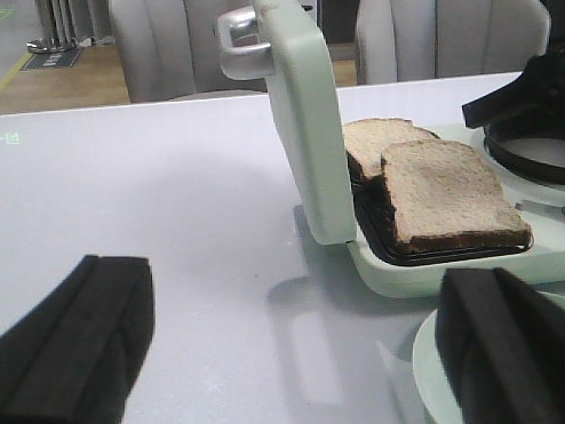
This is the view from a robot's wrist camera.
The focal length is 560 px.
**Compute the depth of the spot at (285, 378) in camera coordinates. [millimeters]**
About 426 mm from the camera.

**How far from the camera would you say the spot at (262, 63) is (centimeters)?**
38.1 cm or so.

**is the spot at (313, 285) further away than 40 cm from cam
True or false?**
true

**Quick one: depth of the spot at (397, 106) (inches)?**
34.1 in, roughly.

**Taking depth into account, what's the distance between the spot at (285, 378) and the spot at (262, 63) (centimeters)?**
Approximately 23.0 cm.

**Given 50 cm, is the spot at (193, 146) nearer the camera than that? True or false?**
false

